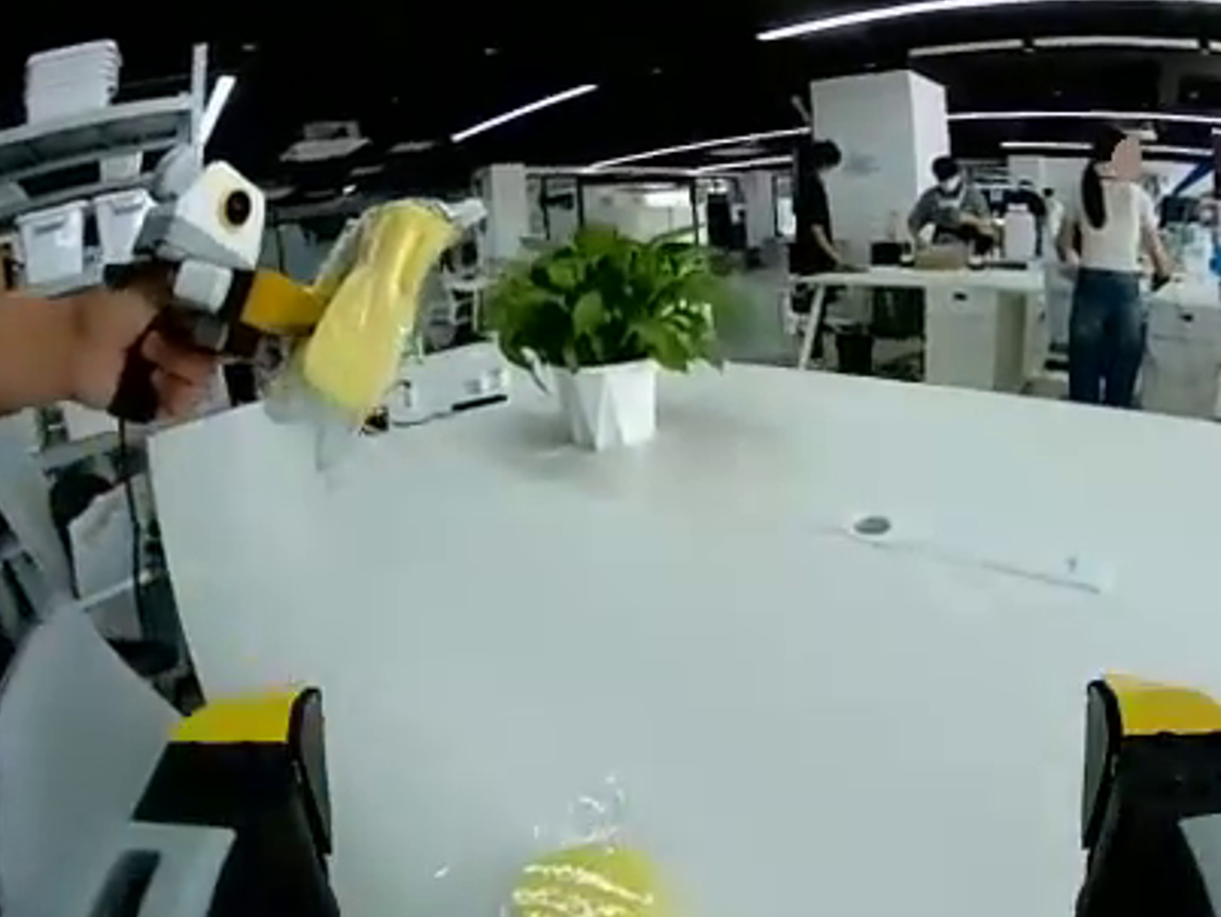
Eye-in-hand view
[request] how wide would u say the white pot near 612,402 is
[reply] The white pot near 612,402: about 136 mm.
